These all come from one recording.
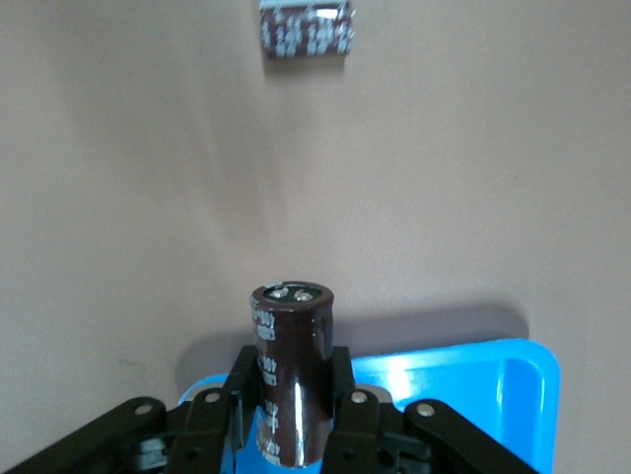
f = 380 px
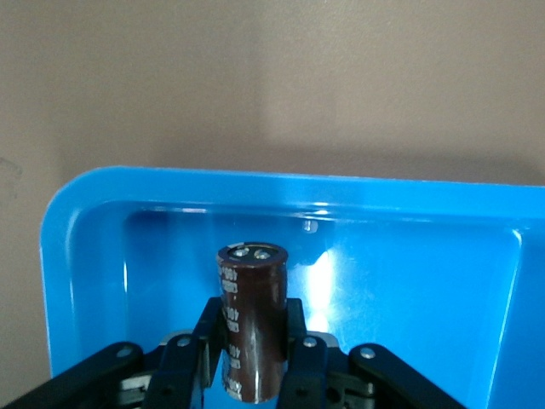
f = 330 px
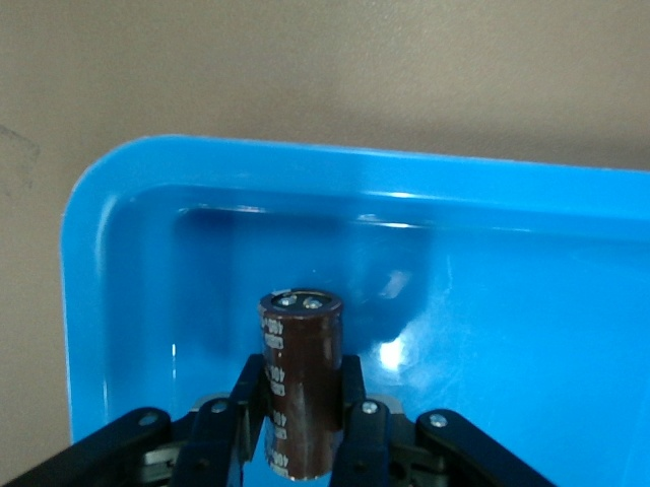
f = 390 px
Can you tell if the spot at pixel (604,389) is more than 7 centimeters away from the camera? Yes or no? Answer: yes
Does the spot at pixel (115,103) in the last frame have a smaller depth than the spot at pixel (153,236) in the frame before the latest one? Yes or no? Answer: yes
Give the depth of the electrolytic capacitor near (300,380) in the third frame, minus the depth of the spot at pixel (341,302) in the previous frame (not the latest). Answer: -5.4 centimeters
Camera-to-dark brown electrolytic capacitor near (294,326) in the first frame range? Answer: 12.5 centimeters
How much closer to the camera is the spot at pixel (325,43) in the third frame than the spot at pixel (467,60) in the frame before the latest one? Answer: 2.4 centimeters
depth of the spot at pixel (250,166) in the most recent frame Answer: 11.4 centimeters
